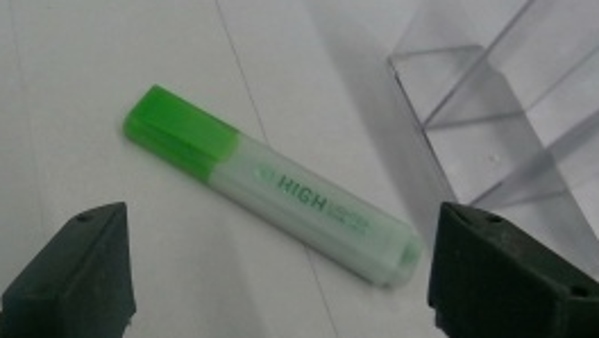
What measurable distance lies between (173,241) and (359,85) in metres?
0.11

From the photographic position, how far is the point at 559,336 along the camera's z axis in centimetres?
7.1

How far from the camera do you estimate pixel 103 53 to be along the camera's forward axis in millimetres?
206

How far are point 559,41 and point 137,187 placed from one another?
14.6cm

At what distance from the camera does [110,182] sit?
0.18 m

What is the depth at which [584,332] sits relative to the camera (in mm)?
71

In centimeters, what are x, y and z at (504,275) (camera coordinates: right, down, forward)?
(3.2, 1.7, 8.2)

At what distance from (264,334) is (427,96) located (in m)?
0.13

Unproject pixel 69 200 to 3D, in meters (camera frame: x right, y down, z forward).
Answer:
(-0.085, 0.011, 0.172)

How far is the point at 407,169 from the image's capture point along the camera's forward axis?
21.9 centimetres

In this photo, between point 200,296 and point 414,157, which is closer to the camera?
point 200,296

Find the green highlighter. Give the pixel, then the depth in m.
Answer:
[273,189], 0.182 m

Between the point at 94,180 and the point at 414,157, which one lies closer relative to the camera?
the point at 94,180

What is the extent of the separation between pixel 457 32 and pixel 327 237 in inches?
3.67

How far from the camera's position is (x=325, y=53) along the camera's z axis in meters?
0.24

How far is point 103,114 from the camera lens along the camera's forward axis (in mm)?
192

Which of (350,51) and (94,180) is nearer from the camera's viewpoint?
(94,180)

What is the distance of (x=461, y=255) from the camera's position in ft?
0.30
